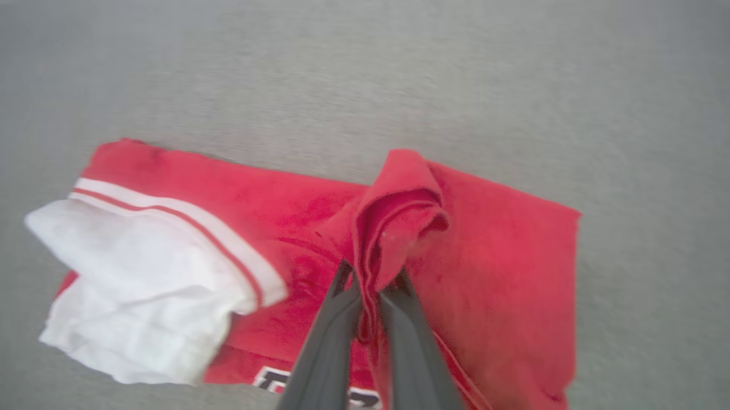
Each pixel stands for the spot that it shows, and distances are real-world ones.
Input: Point (634,334) is how far from point (262,285)? Reply in plain English.
Output: Measured in 3D, the distance from point (262,285) to point (634,334) is 20.9 centimetres.
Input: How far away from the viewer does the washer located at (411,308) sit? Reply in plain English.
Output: I don't see the washer anywhere in the frame.
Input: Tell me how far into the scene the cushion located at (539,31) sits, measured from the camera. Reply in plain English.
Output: I can't tell, because I don't see any cushion.
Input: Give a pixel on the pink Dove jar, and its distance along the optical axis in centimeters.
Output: I can't tell, because I don't see any pink Dove jar.
Input: What's the range from the camera to the red jersey located at (502,255)? Reply in plain English.
Output: The red jersey located at (502,255) sits 16.4 centimetres from the camera.
Input: Give me the depth of point (211,90). Reply in plain English.
Output: The distance from the camera to point (211,90) is 23.7 centimetres.
